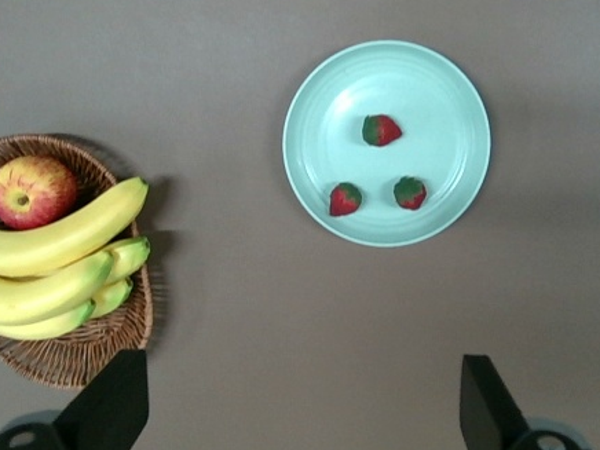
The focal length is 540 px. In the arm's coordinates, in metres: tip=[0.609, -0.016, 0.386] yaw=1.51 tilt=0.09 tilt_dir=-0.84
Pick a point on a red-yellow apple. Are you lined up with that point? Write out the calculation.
Red-yellow apple: at (33, 190)
Spot straight below the gripper: (353, 188)
Gap right in the image ~ -0.296 m
Gap up in the image ~ 0.010 m
Image right, in the arm's axes = (cos(yaw), sin(yaw)) = (cos(1.51), sin(1.51)) = (0.061, 0.998)
Image up, in the arm's axes = (-sin(yaw), cos(yaw)) = (-0.998, 0.061)
Move = gap right * image right + gap up * image up = -0.296 * (0.061, 0.998) + 0.010 * (-0.998, 0.061) = (-0.028, -0.295) m
New position = tip + move = (0.609, -0.016) + (-0.028, -0.295) = (0.581, -0.311) m
Length of the move = sqrt((-0.028)**2 + (-0.295)**2) = 0.296 m
Lined up (within 0.02 m)? 0.296 >= 0.02, so no
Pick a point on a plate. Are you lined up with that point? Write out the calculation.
Plate: at (399, 80)
Spot straight below the gripper: (353, 188)
Gap right in the image ~ 0.047 m
Gap up in the image ~ 0.104 m
Image right, in the arm's axes = (cos(yaw), sin(yaw)) = (cos(1.51), sin(1.51)) = (0.061, 0.998)
Image up, in the arm's axes = (-sin(yaw), cos(yaw)) = (-0.998, 0.061)
Move = gap right * image right + gap up * image up = 0.047 * (0.061, 0.998) + 0.104 * (-0.998, 0.061) = (-0.101, 0.053) m
New position = tip + move = (0.609, -0.016) + (-0.101, 0.053) = (0.508, 0.037) m
Length of the move = sqrt((-0.101)**2 + 0.053**2) = 0.114 m
Lined up (within 0.02 m)? 0.114 >= 0.02, so no
